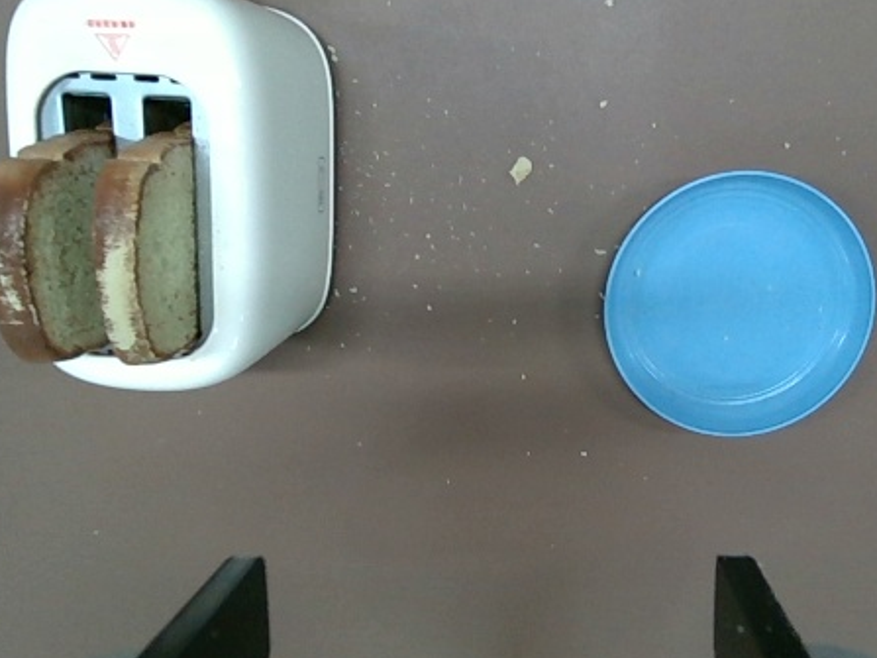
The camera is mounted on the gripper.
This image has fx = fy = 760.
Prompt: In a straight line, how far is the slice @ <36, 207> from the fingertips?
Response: 11.4 in

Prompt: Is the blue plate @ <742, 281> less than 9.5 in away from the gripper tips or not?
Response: no

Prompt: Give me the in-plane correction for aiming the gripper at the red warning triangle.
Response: 8.1 in to the left / 6.5 in up

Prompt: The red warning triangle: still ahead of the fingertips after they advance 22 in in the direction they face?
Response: no

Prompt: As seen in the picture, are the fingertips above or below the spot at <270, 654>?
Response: above

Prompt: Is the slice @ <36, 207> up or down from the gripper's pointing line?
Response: up

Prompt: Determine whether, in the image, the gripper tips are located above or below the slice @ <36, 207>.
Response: below

